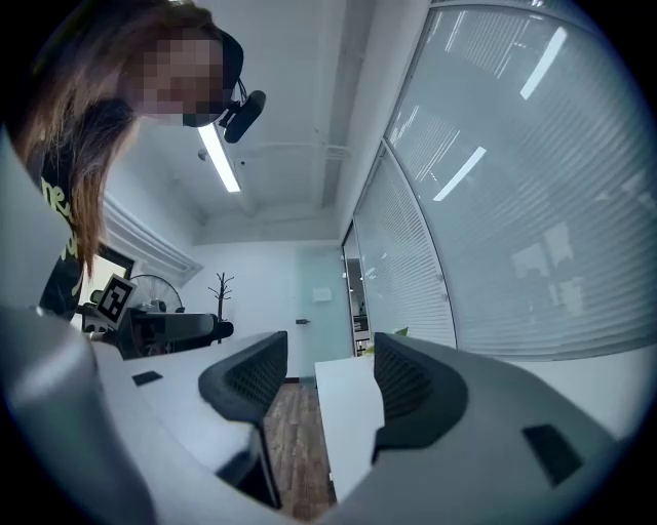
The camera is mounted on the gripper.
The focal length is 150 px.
(1) Need depth of the coat stand at x=222, y=289 from the camera. In feet, please. Format: JSON
Solution: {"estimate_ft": 6.3}
(2) does the point at x=413, y=270 sit further than 2 ft away from the lens
Format: JSON
Solution: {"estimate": true}
(3) If you measured straight from the point at x=343, y=263 to the coat stand at x=222, y=289 with a ruler, what would you get in feet? Format: JSON
Solution: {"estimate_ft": 6.5}
